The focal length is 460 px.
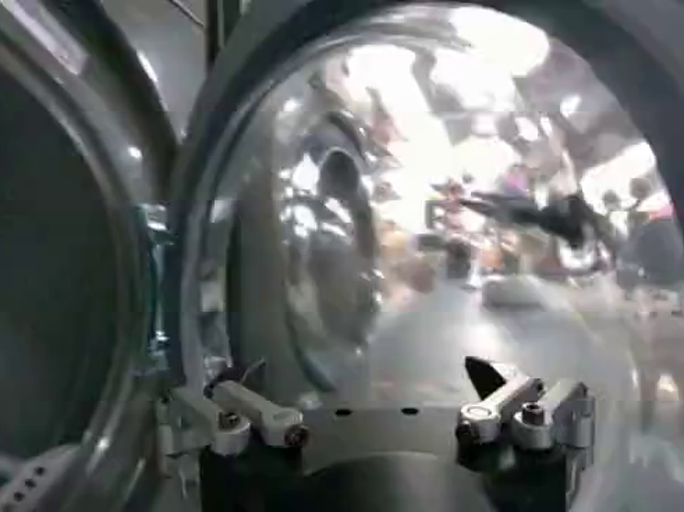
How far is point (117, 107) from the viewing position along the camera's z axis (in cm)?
43.4

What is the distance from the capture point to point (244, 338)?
2.215ft

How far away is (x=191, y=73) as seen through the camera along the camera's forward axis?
20.37 inches

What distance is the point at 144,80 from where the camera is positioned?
0.45 m

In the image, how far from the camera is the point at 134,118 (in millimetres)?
448

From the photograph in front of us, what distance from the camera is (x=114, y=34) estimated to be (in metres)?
0.41

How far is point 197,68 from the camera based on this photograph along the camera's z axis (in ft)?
1.73
